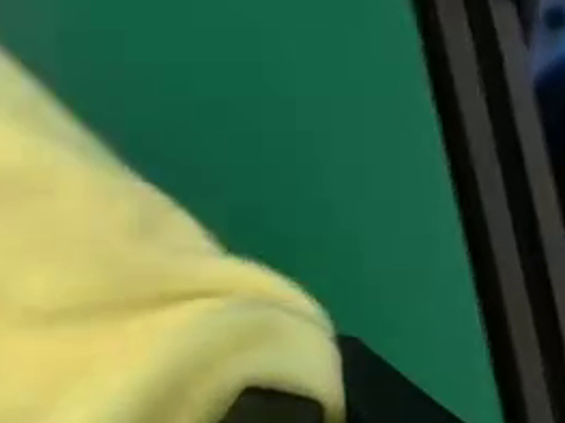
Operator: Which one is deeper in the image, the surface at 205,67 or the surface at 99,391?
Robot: surface at 205,67
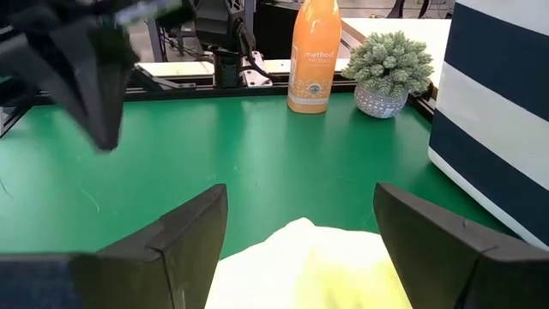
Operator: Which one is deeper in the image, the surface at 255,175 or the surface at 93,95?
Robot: surface at 255,175
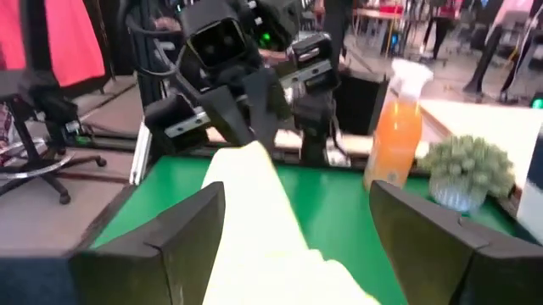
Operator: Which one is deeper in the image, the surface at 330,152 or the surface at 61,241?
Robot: surface at 61,241
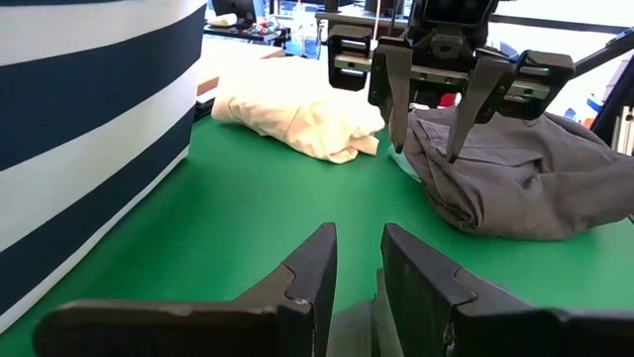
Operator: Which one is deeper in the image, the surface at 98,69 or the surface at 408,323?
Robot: surface at 98,69
